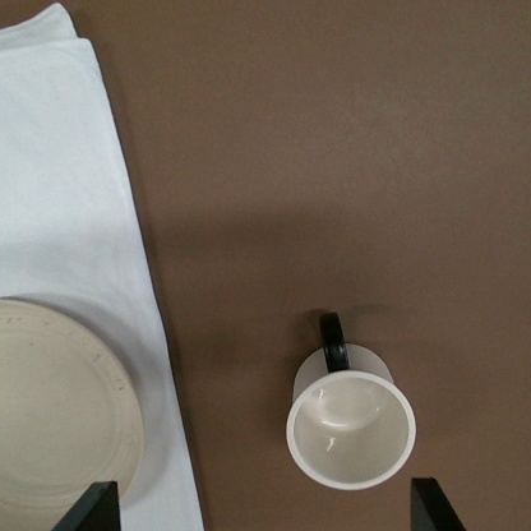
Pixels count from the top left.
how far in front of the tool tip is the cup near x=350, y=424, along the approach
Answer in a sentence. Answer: Counting only the direction the gripper points, the cup near x=350, y=424 is ahead of the jaw tips by 0.275 m.
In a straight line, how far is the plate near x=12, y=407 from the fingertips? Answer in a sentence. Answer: Measured at the fingertips, my distance to the plate near x=12, y=407 is 0.370 m.
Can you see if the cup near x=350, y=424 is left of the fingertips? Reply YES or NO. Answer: NO
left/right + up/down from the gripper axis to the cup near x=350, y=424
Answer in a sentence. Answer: To line the gripper up with the cup near x=350, y=424 in its own frame, it should move 0.061 m right and 0.077 m down.
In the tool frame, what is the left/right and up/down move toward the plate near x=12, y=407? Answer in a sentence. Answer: To center the plate near x=12, y=407 on the tool axis, the gripper moves 0.243 m left and 0.061 m down.
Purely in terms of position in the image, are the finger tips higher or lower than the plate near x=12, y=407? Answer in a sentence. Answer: The finger tips are lower in the image.
